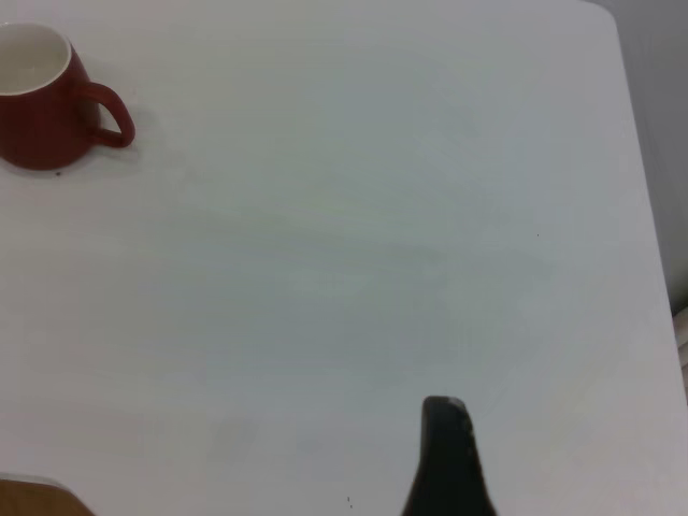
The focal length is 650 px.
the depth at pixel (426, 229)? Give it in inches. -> 22.1in
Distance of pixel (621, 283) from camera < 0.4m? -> no
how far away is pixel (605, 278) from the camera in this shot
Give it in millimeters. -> 551mm
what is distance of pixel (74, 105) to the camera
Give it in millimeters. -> 503mm
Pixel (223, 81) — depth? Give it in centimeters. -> 62.2cm
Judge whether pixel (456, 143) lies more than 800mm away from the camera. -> no
